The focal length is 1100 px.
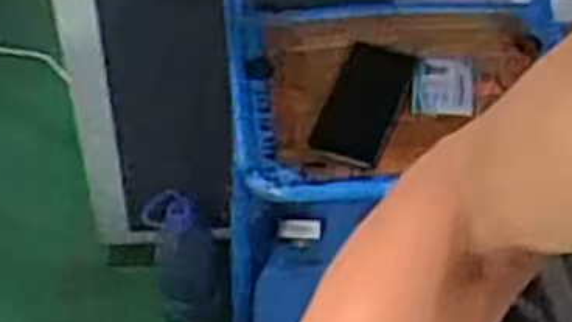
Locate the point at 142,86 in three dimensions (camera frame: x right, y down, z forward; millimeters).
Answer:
(-214, -110, 1649)

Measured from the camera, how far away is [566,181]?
1.237 feet

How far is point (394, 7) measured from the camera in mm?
1233

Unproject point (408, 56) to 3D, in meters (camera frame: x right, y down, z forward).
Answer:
(0.132, -0.112, 1.200)

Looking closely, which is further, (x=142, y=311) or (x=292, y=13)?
(x=142, y=311)

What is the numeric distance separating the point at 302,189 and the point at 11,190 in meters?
0.885

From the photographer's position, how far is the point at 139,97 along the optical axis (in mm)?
1665

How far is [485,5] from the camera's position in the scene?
1.260m

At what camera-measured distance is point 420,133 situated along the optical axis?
112.8cm

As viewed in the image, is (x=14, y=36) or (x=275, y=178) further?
(x=14, y=36)

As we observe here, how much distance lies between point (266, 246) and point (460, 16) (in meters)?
0.418

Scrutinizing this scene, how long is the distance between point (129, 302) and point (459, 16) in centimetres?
69.1

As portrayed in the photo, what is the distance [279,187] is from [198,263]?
0.575 metres

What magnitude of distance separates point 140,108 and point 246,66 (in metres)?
0.507

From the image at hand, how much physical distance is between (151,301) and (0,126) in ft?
1.421

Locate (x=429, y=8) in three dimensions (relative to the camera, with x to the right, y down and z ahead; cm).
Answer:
(16.0, -16.9, 124.2)

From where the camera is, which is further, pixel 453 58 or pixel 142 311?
pixel 142 311

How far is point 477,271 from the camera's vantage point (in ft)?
1.599

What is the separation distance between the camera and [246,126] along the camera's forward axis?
3.713ft

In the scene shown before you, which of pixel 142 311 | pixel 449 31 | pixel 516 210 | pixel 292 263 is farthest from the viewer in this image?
pixel 142 311

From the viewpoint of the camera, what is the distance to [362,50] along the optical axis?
1204mm

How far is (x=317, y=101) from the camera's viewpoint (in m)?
1.162

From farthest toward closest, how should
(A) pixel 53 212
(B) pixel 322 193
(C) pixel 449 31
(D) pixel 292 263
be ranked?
1. (A) pixel 53 212
2. (D) pixel 292 263
3. (C) pixel 449 31
4. (B) pixel 322 193
